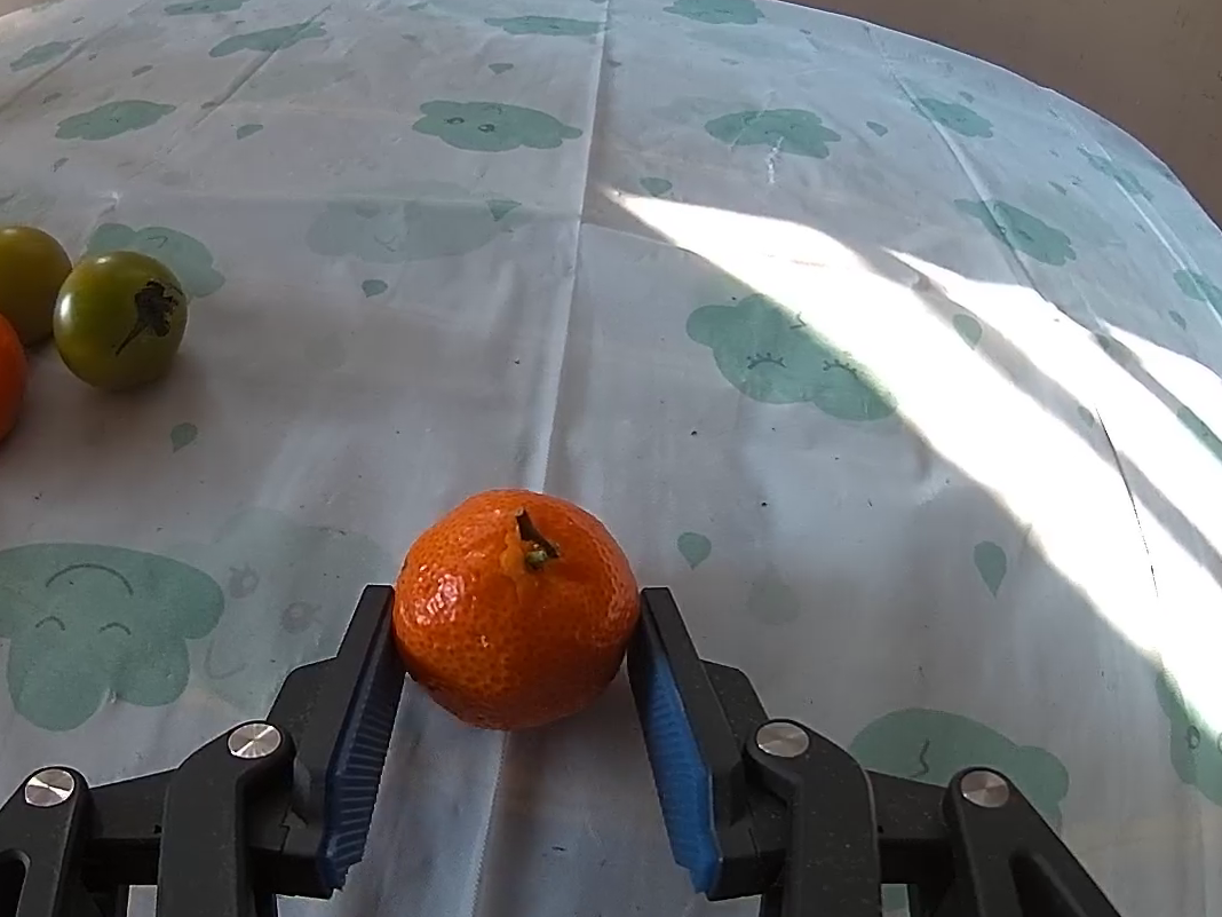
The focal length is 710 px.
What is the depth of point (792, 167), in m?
0.250
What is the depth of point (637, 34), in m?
0.338
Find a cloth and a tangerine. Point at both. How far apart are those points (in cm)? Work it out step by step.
Cloth: pixel (897, 364), depth ≈ 18.1 cm
Tangerine: pixel (516, 601), depth ≈ 9.8 cm
Difference across the image ≈ 11.8 cm
Depth difference = 18.1 - 9.8 = 8.3 cm
Straight-line distance = √(difference across the image² + depth difference²) = √(11.8² + 8.3²) = 14.4 cm
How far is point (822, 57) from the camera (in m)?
0.343
